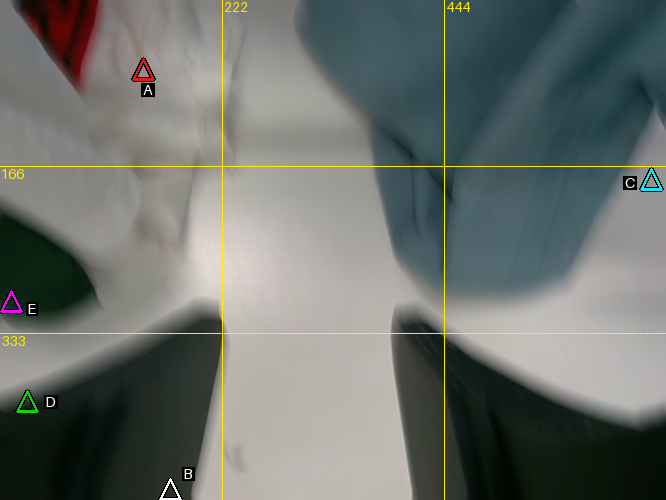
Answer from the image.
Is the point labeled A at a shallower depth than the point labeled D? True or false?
false
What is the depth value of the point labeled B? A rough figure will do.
Close to 0.10 metres.
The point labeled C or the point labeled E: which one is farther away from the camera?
The farther one is the point labeled C.
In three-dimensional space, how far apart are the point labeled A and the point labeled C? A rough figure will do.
About 0.55 metres apart.
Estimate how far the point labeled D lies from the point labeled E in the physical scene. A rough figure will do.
My estimate is 0.30 metres.
